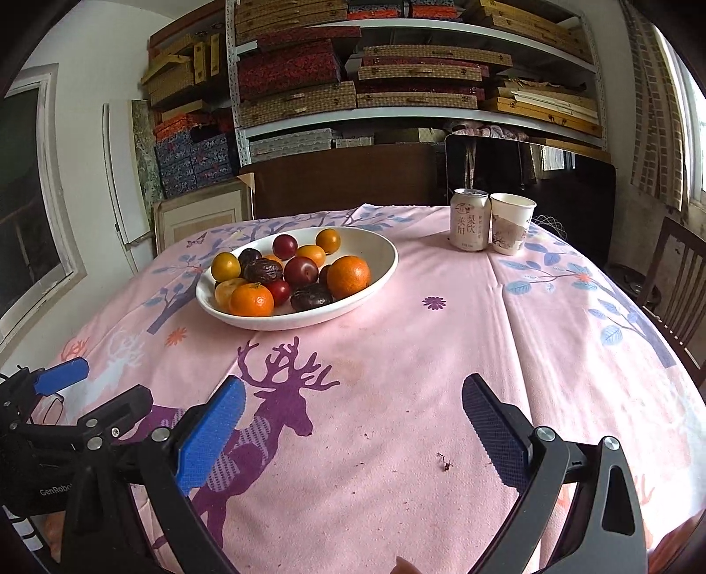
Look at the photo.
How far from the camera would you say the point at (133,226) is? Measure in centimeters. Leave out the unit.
107.2

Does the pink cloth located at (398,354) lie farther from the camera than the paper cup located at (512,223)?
No.

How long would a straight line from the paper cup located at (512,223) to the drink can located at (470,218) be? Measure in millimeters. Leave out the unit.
64

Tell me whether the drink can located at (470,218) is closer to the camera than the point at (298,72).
Yes.

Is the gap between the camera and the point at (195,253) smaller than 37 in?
Yes.

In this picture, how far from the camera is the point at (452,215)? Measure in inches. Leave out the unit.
15.4

